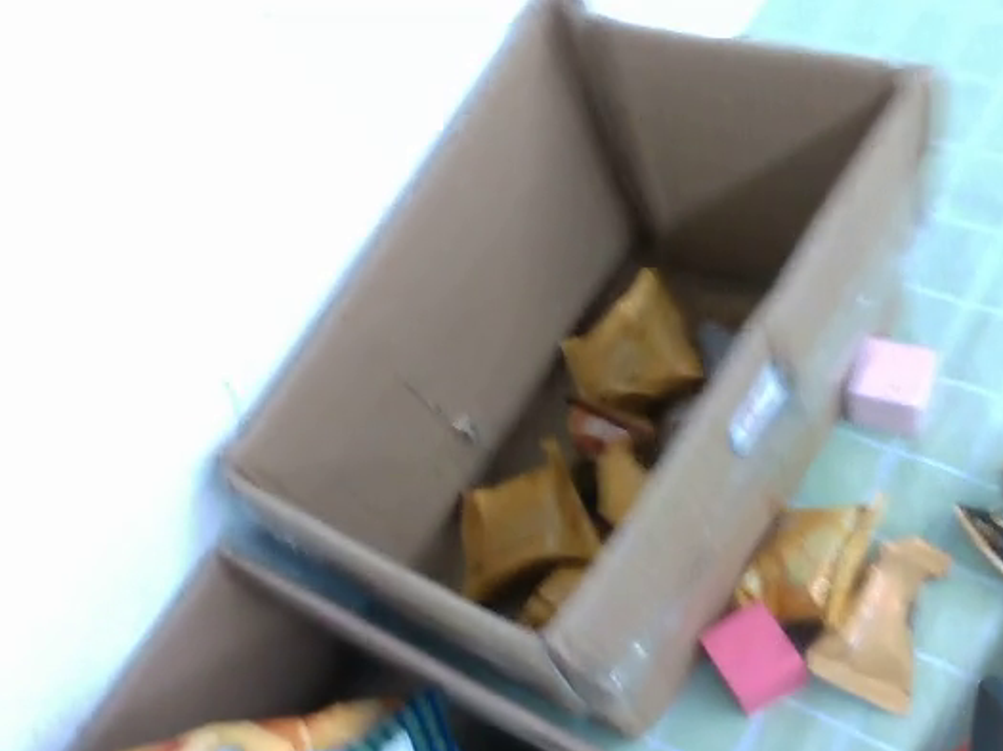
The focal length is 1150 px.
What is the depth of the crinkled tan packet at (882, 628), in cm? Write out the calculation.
Real span ~ 9.3 cm
Opposite edges: (851, 692), (925, 544)
Apparent span = sqrt((925 - 851)**2 + (692 - 544)**2) = 165 px
Depth = focal length * real span / apparent span = 1150 * 9.3 / 165 = 64.8 cm
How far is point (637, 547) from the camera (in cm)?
43.7
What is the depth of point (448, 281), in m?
0.551
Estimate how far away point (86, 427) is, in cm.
41.4
